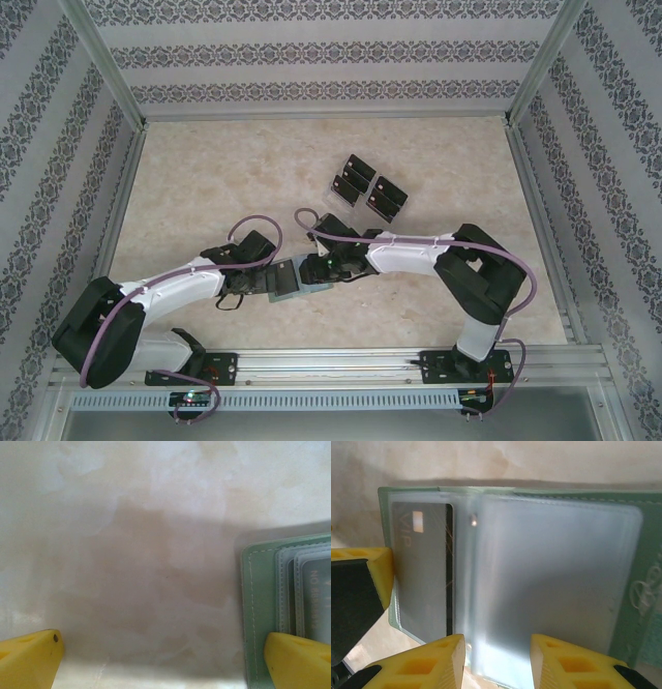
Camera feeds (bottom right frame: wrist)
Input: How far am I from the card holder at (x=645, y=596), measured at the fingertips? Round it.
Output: approximately 6 centimetres
